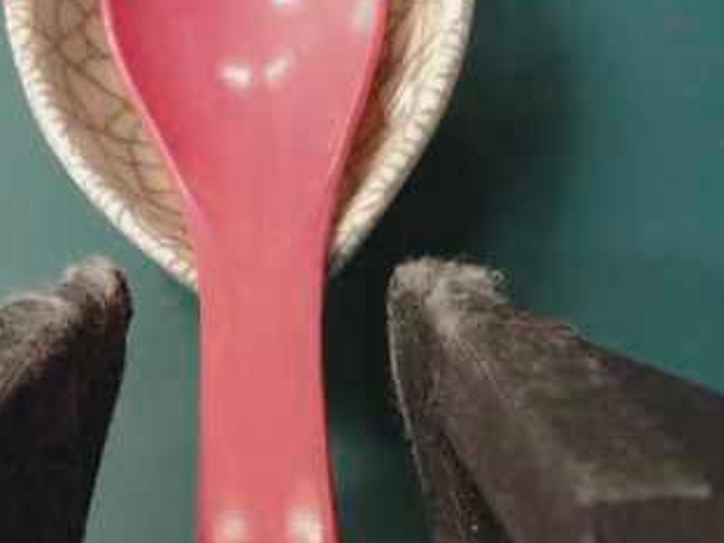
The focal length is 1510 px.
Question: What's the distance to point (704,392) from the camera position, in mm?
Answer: 117 millimetres.

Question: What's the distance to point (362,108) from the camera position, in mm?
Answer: 194 millimetres.

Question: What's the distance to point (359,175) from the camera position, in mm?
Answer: 189 millimetres.

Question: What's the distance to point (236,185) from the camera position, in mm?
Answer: 185 millimetres.

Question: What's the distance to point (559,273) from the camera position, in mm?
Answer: 204 millimetres.

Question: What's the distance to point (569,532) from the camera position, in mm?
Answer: 97 millimetres.

